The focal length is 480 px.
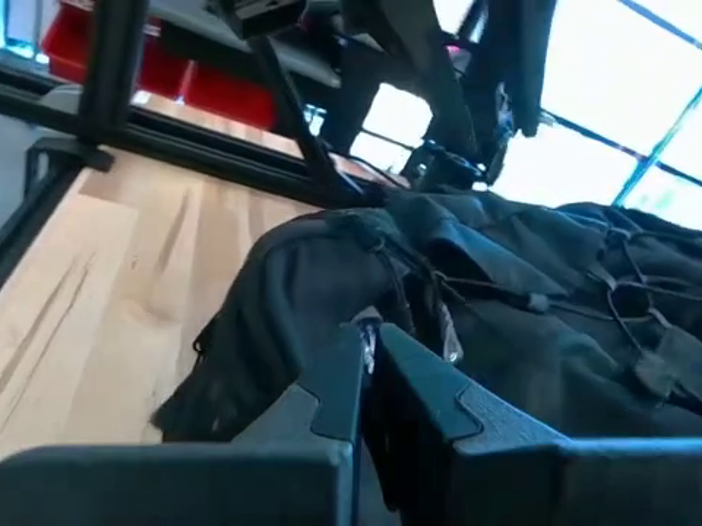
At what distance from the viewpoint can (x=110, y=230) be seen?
0.317m

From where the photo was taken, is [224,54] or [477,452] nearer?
[477,452]

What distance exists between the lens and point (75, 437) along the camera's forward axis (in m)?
0.191

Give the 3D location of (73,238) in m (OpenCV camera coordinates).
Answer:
(-0.179, -0.016, 0.294)

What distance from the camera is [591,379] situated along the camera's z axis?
21.9cm

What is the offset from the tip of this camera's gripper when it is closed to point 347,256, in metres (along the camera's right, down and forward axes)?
(-0.007, -0.022, 0.087)

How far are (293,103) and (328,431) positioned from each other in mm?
435

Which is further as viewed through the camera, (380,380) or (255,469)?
(380,380)

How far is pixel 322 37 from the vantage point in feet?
2.731

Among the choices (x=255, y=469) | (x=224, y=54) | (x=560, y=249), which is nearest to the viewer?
(x=255, y=469)

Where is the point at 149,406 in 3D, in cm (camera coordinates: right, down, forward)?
(-9.6, 6.8, 21.8)

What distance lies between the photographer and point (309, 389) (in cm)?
7.2

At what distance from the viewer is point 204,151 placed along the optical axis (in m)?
0.456

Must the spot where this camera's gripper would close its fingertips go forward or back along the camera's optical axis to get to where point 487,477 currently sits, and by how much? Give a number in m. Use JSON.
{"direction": "back", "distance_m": 0.060}

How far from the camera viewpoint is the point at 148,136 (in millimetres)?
426

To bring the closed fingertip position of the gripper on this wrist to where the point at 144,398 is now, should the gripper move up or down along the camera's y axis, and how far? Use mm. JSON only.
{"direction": "down", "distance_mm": 46}

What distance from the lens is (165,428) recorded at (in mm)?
206

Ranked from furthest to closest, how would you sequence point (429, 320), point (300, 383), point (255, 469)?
1. point (429, 320)
2. point (300, 383)
3. point (255, 469)

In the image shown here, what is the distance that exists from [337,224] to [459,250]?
69 mm

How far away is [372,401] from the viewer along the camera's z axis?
92 millimetres

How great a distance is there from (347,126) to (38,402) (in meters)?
0.694

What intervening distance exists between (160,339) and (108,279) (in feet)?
0.182

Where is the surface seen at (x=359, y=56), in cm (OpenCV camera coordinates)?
(1.2, -33.4, 76.4)

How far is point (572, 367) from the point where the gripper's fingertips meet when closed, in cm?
14.9

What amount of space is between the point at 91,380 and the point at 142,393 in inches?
0.95

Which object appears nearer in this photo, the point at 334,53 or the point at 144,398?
the point at 144,398

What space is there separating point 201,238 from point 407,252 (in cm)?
20.0
